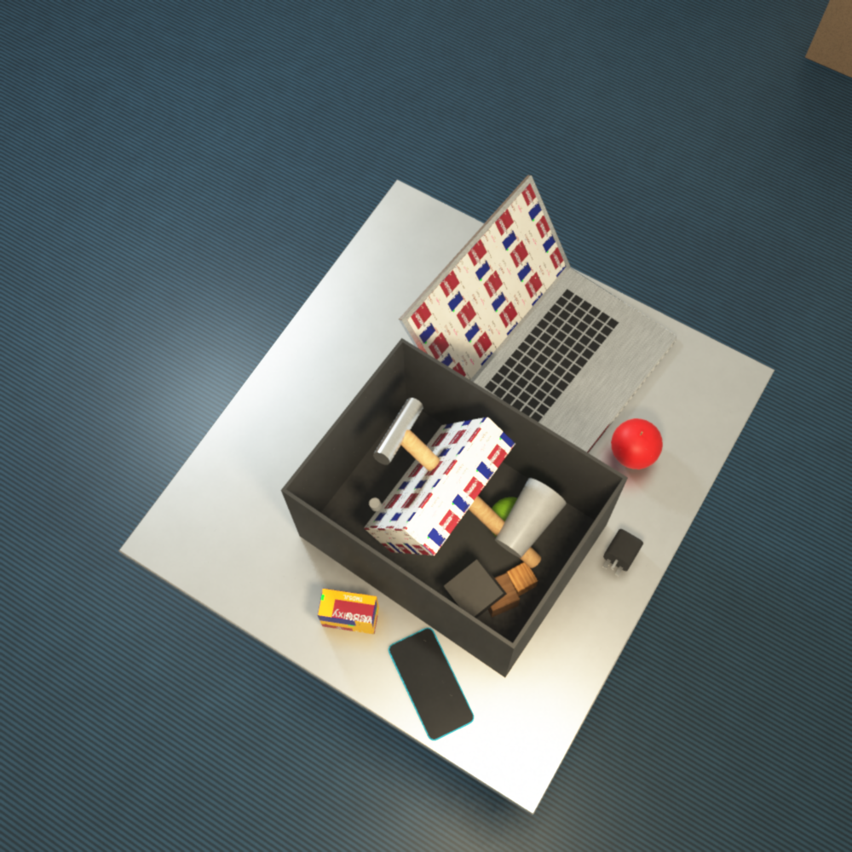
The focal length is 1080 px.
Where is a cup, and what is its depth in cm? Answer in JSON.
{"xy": [529, 517], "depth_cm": 161.8}
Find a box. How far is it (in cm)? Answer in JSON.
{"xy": [440, 487], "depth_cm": 153.2}
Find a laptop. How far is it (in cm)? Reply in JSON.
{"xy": [536, 325], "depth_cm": 188.3}
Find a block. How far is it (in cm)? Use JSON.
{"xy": [522, 578], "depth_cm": 167.7}
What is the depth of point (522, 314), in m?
1.88
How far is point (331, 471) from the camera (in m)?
1.69
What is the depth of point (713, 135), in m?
2.98
